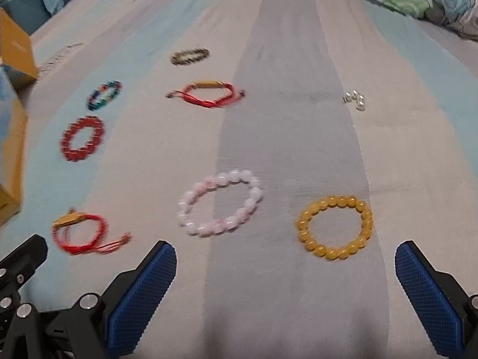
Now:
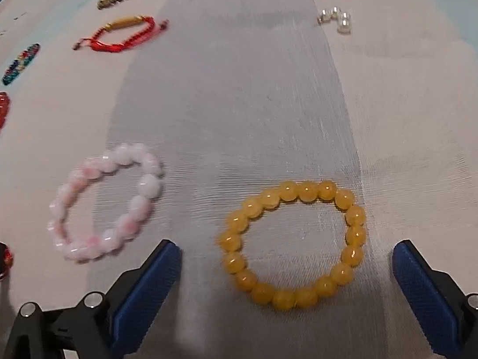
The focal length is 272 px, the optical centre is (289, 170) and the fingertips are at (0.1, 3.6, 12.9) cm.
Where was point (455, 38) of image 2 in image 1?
[436, 109]
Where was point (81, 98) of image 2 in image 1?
[187, 136]
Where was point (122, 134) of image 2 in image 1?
[228, 164]
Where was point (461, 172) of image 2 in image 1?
[430, 194]
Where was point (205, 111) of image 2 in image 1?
[283, 155]
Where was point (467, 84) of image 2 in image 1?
[439, 142]
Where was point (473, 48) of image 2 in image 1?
[448, 115]
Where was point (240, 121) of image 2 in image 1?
[304, 163]
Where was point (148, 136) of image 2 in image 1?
[249, 166]
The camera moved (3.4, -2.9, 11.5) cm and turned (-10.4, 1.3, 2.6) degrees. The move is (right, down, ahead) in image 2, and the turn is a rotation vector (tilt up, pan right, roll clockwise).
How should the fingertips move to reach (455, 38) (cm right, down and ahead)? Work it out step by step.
Same point in image 1: (436, 109)
Lens distortion: too large to triangulate
Depth by eye ≈ 20.7 cm
Right of the camera ≈ 16.3 cm
Down from the camera ≈ -13.0 cm
Offset = (right, down, depth) - fingertips = (16.3, -13.0, 20.7) - (0.1, 3.6, 12.9) = (16.2, -16.6, 7.8) cm
If I closed now, would that point be between the fingertips? no
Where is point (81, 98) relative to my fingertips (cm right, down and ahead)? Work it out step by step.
Same point in image 1: (187, 136)
Lens distortion: too large to triangulate
Depth by eye ≈ 15.4 cm
Right of the camera ≈ -15.5 cm
Down from the camera ≈ -5.4 cm
Offset = (right, down, depth) - fingertips = (-15.5, -5.4, 15.4) - (0.1, 3.6, 12.9) = (-15.6, -9.0, 2.5) cm
If I closed now, would that point be between the fingertips? no
